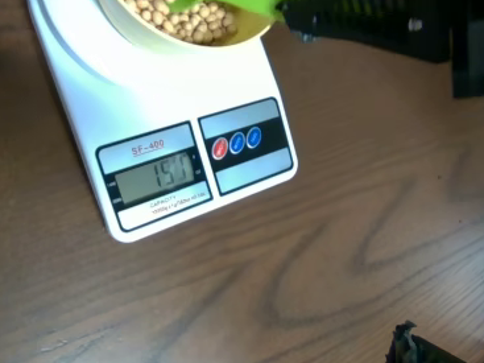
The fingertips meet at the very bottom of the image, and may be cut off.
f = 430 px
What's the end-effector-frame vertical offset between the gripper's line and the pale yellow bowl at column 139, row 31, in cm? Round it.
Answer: up: 6
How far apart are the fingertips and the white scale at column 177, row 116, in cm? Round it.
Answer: 21
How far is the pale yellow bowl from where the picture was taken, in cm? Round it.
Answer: 22
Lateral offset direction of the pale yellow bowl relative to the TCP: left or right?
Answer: left
